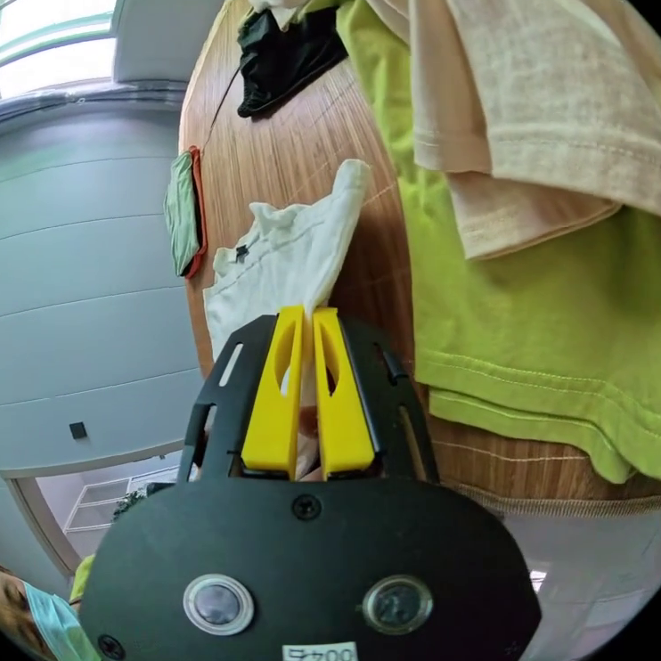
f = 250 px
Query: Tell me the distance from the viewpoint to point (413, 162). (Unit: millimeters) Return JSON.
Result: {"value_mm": 125}
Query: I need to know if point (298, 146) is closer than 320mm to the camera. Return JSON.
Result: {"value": true}
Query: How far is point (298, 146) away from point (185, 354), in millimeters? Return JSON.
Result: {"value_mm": 1373}
